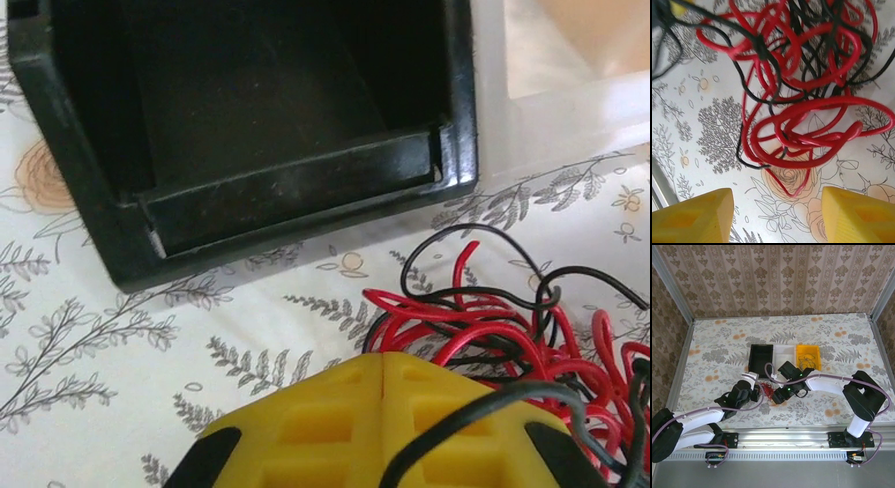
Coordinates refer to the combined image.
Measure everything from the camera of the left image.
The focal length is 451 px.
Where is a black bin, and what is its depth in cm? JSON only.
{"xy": [267, 106], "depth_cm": 19.8}
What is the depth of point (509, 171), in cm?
16.3
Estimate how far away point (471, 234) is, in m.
0.182
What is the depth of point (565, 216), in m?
0.192
